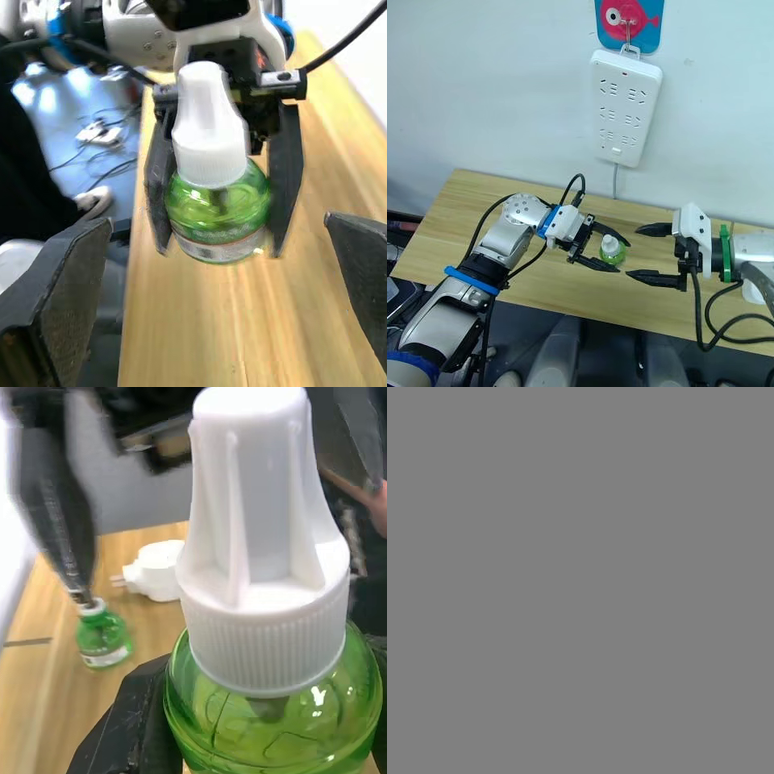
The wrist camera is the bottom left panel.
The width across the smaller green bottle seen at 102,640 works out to 3.9cm.
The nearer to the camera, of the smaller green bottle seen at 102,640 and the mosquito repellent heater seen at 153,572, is the smaller green bottle.
